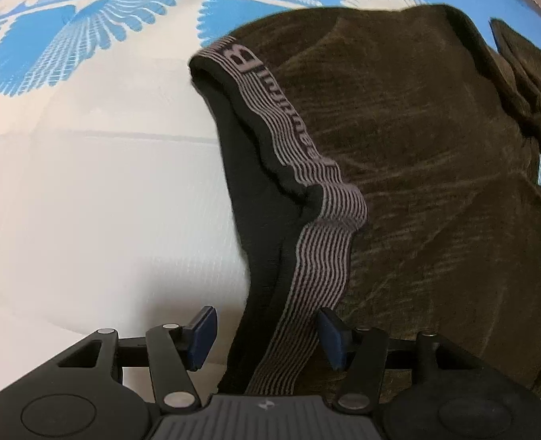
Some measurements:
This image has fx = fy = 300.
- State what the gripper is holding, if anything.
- Nothing appears to be held
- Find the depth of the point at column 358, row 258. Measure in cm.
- Roughly 17.7cm from the viewpoint.
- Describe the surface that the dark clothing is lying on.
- White fabric with a blue pattern
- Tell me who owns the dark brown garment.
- The photo doesn't show who owns the garment, so I can't tell.
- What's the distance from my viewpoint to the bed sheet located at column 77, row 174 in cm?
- I'd say 16.7cm.
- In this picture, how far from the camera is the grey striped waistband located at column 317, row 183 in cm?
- It's about 18.0cm away.
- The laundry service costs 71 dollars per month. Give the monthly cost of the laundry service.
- The laundry service costs 71 dollars per month.
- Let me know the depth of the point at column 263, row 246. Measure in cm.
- 17.0cm, roughly.
